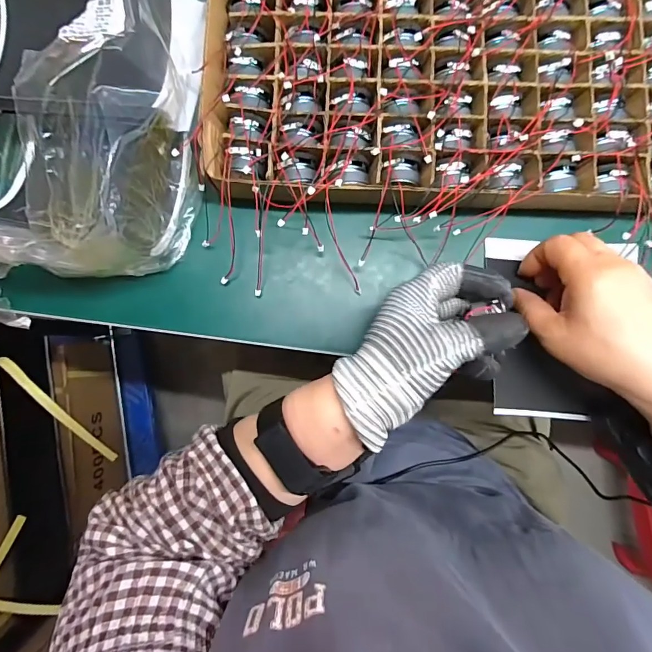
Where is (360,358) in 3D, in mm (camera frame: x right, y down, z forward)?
(20, 19, 264)

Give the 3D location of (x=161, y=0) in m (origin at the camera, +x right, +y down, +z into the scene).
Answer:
(-0.116, -0.228, 0.257)

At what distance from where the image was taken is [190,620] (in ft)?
0.77

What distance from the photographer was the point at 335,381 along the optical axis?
0.26 m

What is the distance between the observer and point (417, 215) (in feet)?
1.00

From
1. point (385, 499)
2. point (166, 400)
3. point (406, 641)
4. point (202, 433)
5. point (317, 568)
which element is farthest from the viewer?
point (166, 400)

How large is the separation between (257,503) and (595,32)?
0.43 meters

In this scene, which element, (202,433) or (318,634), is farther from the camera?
(202,433)

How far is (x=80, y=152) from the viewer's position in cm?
22.8

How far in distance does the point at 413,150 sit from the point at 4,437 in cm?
64.0

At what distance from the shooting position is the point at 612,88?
0.31 m

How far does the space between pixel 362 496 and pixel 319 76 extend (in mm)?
317

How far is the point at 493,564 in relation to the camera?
0.872 ft

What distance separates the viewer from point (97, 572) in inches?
9.60

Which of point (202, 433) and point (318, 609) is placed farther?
point (202, 433)

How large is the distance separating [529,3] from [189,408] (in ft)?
3.33

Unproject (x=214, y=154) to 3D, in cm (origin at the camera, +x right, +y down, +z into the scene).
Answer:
(-8.8, -13.5, 30.1)

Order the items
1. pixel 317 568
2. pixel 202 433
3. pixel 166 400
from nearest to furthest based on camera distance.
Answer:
1. pixel 317 568
2. pixel 202 433
3. pixel 166 400

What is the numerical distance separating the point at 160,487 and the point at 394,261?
0.24 meters

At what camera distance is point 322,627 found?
21.4cm

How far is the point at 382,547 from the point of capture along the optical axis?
26.3 centimetres

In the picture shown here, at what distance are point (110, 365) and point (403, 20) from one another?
838 mm

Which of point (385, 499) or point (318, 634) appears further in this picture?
point (385, 499)
